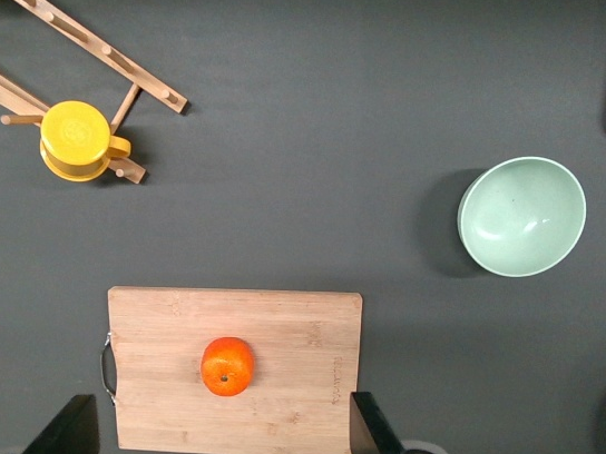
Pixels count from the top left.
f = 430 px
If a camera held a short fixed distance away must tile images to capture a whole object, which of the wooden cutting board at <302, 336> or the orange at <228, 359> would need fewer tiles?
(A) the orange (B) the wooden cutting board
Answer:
(A) the orange
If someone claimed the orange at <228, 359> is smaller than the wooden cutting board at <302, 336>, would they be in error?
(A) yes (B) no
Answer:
(B) no
